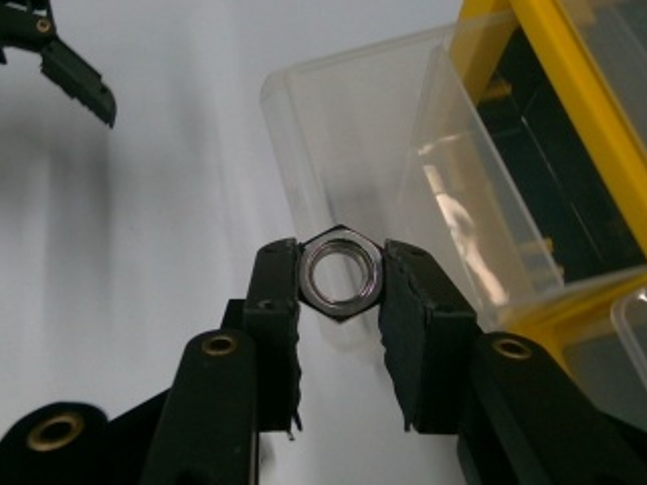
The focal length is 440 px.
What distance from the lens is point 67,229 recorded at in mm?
268

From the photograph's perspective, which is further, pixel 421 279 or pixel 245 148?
pixel 245 148

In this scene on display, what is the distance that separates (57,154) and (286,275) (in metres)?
0.271

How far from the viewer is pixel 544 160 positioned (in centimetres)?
25.3

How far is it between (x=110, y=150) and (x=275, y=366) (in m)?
0.265

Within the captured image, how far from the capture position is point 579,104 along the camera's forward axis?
0.523ft

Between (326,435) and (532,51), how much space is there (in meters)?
0.213

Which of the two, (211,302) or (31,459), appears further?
(211,302)

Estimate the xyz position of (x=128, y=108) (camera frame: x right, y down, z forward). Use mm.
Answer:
(-140, -96, 305)

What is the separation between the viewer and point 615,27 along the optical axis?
0.149 metres

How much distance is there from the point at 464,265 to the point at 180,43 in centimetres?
26.1

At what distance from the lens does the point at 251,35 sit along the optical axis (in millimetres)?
331

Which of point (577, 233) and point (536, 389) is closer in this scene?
point (536, 389)

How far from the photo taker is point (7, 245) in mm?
263

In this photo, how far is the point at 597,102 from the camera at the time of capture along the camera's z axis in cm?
15.5

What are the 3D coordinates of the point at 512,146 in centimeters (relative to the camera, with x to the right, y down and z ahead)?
(10.9, -5.6, 26.2)

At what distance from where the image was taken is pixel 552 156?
0.248 m

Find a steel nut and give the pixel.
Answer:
(338, 273)
